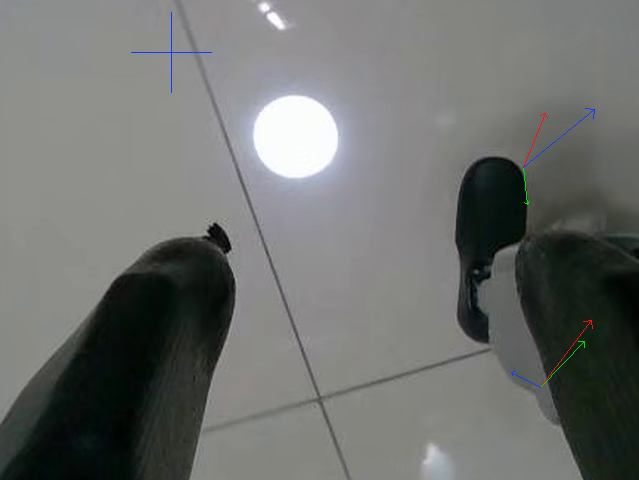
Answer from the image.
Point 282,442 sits 72.9 centimetres from the camera.
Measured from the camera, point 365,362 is 71.4 centimetres away.
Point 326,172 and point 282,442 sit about 32.4 centimetres from each other.
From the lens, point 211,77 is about 67.1 centimetres away.
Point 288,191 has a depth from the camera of 68.1 centimetres.
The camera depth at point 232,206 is 69.7 centimetres.
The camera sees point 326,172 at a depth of 66.7 centimetres.
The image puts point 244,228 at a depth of 70.1 centimetres.
